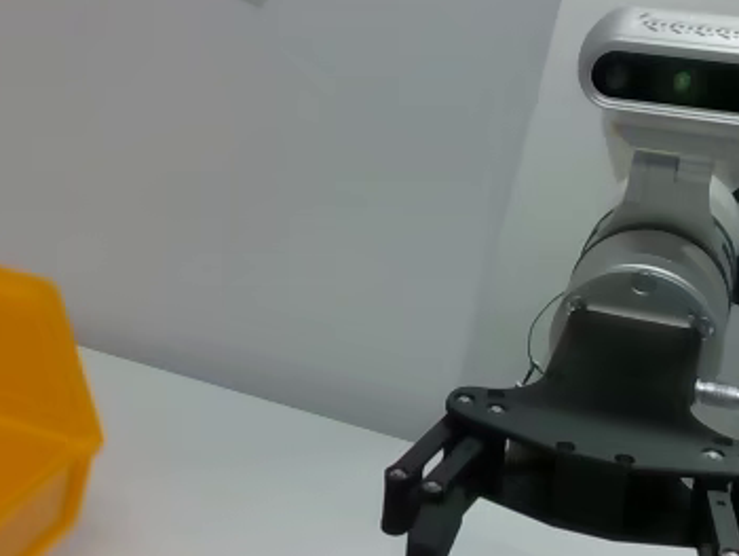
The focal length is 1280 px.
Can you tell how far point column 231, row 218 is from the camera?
89.2 centimeters
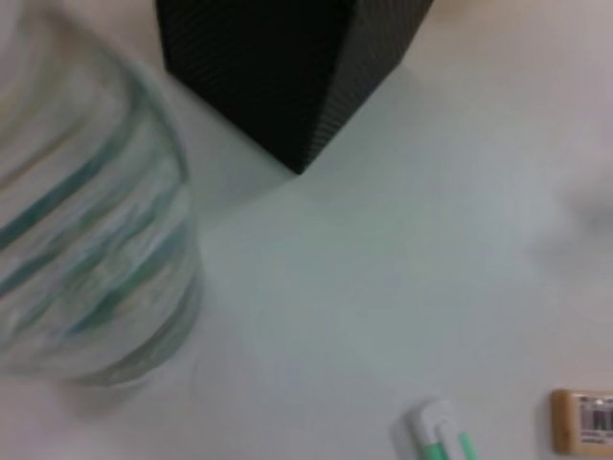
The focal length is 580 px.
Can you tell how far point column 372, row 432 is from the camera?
20.9 centimeters
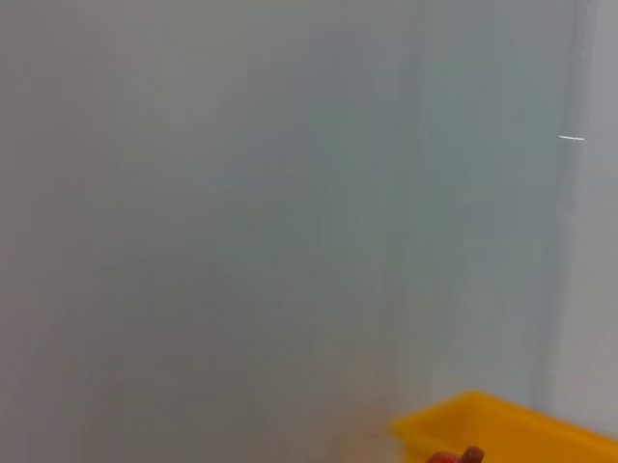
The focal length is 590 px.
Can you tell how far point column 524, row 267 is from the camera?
77.2 centimeters
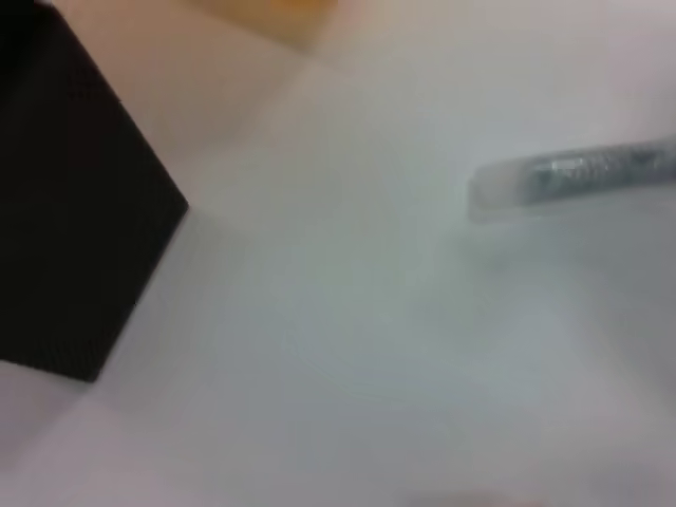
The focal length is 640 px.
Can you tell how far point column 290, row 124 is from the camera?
24.9 centimeters
